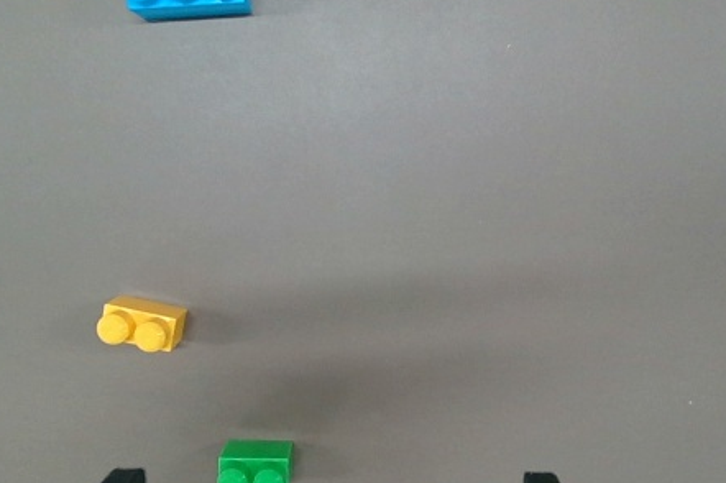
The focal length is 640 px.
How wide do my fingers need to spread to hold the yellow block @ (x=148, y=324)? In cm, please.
roughly 6.6cm
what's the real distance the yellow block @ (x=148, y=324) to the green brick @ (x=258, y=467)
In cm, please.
Roughly 16.1cm in a straight line.
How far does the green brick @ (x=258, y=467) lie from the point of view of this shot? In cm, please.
Its depth is about 56.9cm.
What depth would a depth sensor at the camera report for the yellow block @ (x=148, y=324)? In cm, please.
Looks like 53.7cm.
